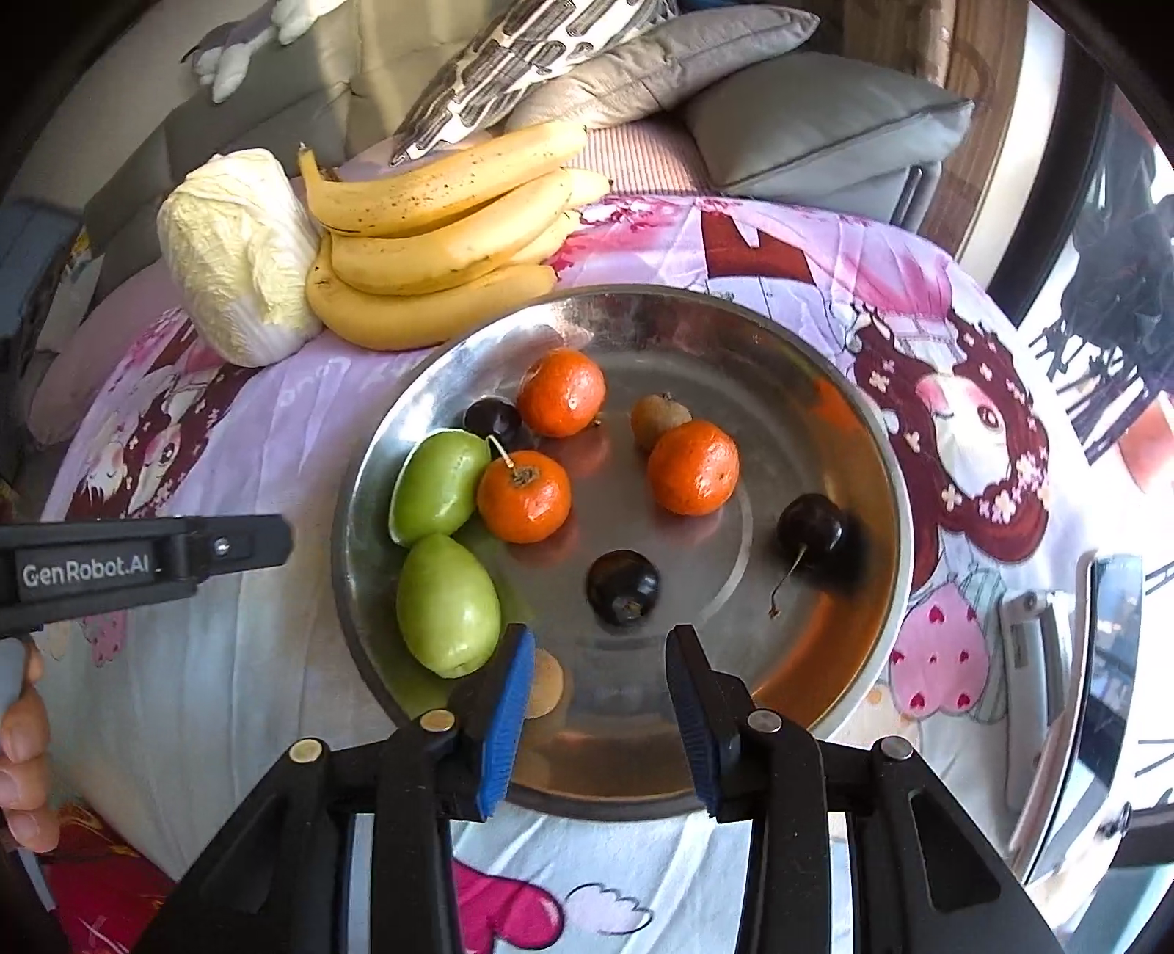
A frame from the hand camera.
> If you trim the photo inward from its left edge, which gets cut off first, the pale cabbage or the dark cherry near x=621, y=581?
The pale cabbage.
> If the pale cabbage is towed to the left on screen, is it being pulled toward the dark cherry near x=621, y=581?
No.
> If the photo is rotated 90 degrees clockwise, which ends up farther right: the dark cherry near x=621, y=581 or the pale cabbage?
The pale cabbage.
